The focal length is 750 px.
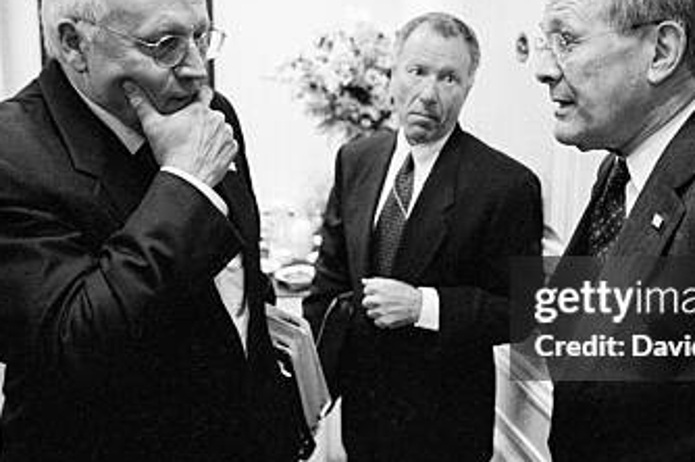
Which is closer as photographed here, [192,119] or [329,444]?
[192,119]

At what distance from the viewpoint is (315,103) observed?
8.42 ft

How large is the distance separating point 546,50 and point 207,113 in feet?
1.73

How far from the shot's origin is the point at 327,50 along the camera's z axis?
2585mm

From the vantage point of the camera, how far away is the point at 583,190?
1.46 metres

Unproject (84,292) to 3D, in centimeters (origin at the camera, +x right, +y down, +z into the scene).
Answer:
(-33, 8, 98)

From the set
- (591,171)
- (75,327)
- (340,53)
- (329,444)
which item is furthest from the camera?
(329,444)

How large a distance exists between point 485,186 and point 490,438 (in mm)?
563

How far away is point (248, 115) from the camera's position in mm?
4986

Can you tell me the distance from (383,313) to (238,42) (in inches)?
144

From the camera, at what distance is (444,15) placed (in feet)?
5.73

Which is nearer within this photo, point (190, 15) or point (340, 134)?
point (190, 15)

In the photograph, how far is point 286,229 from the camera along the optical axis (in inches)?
119

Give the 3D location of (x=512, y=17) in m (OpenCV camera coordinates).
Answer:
(0.38, -0.49, 1.70)

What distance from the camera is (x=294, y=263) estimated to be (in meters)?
2.95

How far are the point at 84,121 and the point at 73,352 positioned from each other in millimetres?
332

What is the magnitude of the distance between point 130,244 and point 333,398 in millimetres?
893

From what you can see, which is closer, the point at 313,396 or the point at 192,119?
the point at 192,119

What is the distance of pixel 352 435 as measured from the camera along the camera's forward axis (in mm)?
1761

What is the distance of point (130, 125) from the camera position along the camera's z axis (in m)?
1.14

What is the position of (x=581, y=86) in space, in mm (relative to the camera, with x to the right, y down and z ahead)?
(346, -214, 1084)

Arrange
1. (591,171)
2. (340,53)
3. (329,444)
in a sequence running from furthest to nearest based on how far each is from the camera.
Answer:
(329,444) → (340,53) → (591,171)

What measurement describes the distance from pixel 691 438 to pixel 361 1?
14.1 ft
